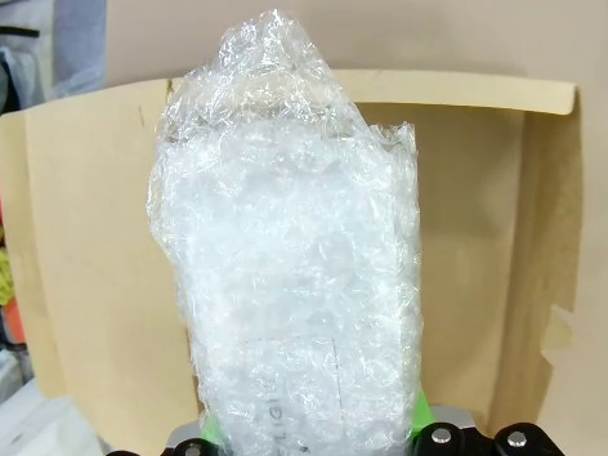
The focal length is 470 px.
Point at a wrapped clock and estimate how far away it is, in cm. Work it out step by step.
Pixel: (293, 259)
Edges: (177, 284), (418, 271)
Apparent size = √((418 − 177)² + (284 − 271)²) = 241 px
Actual size ≈ 5.1 cm
Distance = focal length × actual size / apparent size = 470 × 5.1 / 241 = 9.9 cm
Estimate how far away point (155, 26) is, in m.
0.28
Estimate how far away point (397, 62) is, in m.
0.26
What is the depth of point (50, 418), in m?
1.30
